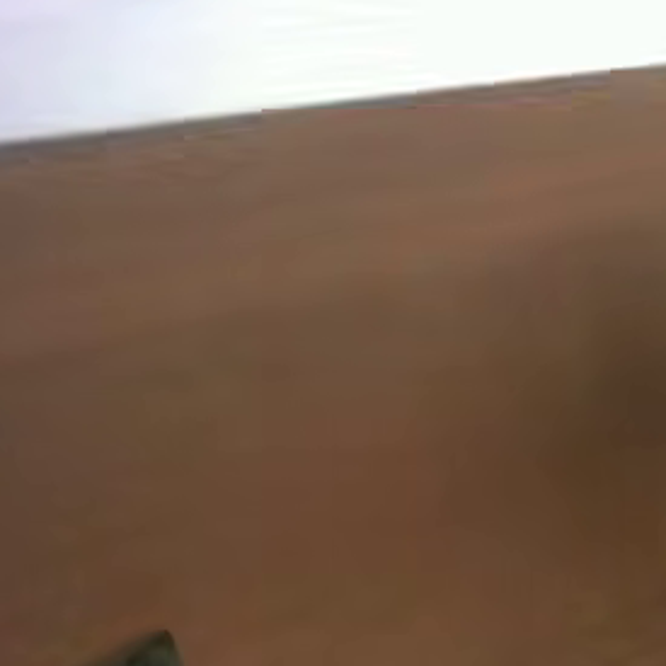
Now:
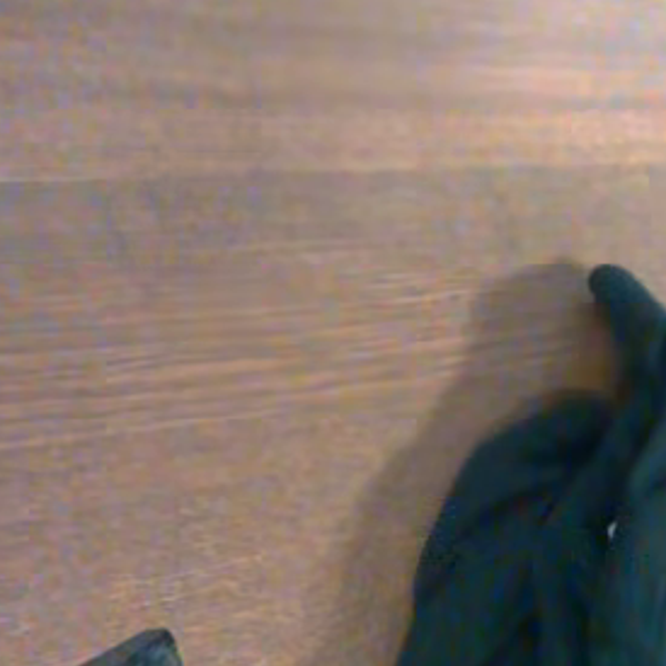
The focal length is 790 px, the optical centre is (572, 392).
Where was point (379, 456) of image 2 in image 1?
[442, 483]
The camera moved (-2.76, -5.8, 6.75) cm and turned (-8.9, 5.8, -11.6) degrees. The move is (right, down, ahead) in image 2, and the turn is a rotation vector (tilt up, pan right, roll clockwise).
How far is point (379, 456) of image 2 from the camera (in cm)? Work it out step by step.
Same point in image 1: (442, 483)
Lens distortion: small
Without the rotation = (442, 483) rotated by (8.9, -5.8, 11.6) degrees = (356, 325)
Disparity in y = 325 - 456 = -131 px
Pixels from centre = 325 - 392 = -67 px
Depth = (focal length · move down - pixels from centre · move ahead) / disparity = (790 · (-5.8) - (-67) · 6.75) / (-131) = (-4582 - (-452.25)) / (-131) = -4129.75 / (-131) = 31.5 cm
